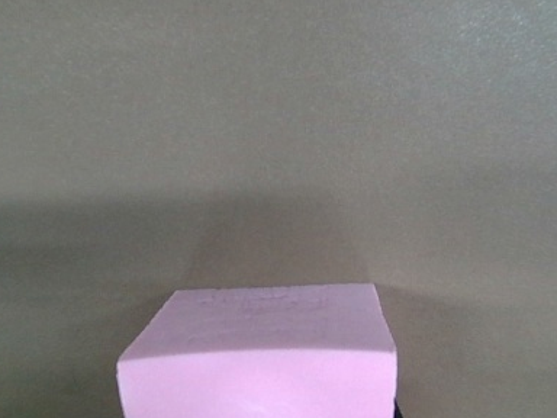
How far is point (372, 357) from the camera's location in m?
0.120

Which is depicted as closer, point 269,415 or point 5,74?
point 269,415

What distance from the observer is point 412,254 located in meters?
0.172

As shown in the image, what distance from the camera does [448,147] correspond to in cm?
16.6

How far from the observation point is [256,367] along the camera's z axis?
12.2 cm

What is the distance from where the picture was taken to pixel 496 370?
0.176m

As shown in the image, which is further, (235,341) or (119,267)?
(119,267)

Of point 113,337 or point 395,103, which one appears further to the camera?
point 113,337

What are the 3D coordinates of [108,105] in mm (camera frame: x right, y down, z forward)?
(-52, -32, 174)

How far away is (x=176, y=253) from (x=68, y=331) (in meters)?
0.046

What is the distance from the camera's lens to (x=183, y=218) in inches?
6.97

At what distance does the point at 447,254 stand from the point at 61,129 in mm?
125

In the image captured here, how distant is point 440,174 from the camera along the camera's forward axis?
167mm

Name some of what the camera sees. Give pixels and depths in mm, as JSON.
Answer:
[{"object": "pink block", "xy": [258, 385], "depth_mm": 123}]

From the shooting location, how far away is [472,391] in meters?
0.178

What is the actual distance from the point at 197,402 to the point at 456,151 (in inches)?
4.00

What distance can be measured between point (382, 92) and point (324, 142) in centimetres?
2.3

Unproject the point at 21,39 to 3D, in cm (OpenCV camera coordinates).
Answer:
(-7.8, -5.2, 17.4)
